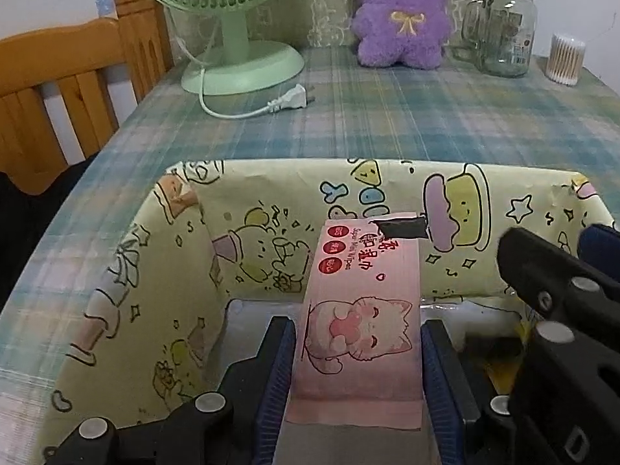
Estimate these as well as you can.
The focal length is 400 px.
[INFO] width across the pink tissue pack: 4 centimetres
